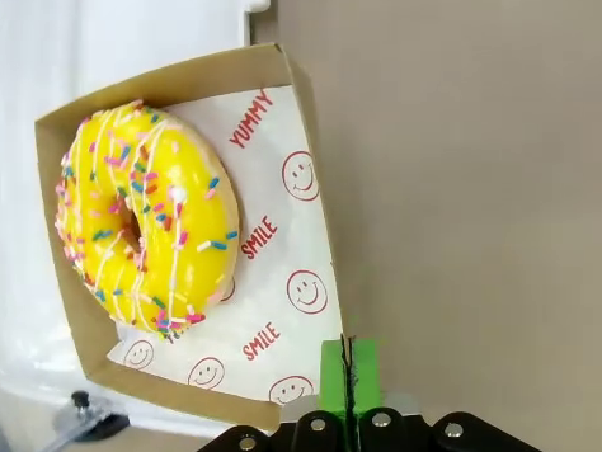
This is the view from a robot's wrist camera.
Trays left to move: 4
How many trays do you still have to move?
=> I still have 4 trays to move.
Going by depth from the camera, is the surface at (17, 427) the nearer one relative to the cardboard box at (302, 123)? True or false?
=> False.
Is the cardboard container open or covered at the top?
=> Open at the top
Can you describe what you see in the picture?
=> A yellow-iced donut with colourful sprinkles sits in a cardboard tray lined with printed paper, with my green-tipped gripper at the tray's edge.
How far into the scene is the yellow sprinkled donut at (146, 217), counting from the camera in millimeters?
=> 150 millimetres.
